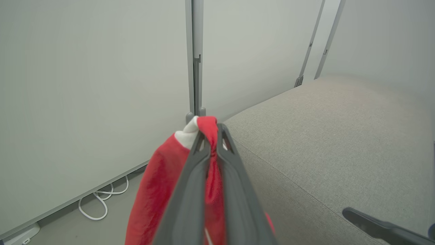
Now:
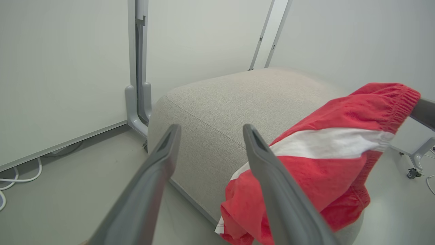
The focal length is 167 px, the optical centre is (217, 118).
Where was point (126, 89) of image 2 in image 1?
[187, 116]
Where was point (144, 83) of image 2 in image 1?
[201, 108]
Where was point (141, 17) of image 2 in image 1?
[197, 56]
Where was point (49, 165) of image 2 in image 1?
[133, 180]
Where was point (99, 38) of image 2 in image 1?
[167, 81]
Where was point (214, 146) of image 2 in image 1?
[270, 181]
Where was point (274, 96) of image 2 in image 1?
[329, 124]
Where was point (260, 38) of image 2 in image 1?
[310, 44]
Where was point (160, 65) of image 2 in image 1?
[213, 91]
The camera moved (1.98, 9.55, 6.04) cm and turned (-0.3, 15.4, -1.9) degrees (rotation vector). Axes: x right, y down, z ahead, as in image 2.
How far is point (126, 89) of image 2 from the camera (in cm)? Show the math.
In image 1: (187, 116)
Lens distortion: small
With the camera's turn undone = (187, 116) rotated by (0.3, -15.4, 1.9) degrees = (137, 113)
Disparity in y = 113 - 89 = 24 px
Pixels from centre = 113 - 118 = -5 px
Depth = (focal length * move down - pixels from centre * move ahead) / disparity = (167 * 9.55 - (-5) * 6.04) / 24 = (1594.85 - (-30.2)) / 24 = 1625.05 / 24 = 67.7 cm
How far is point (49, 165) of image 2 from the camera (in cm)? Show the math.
In image 1: (133, 180)
Lens distortion: too large to triangulate
Estimated depth ~ 55.9 cm
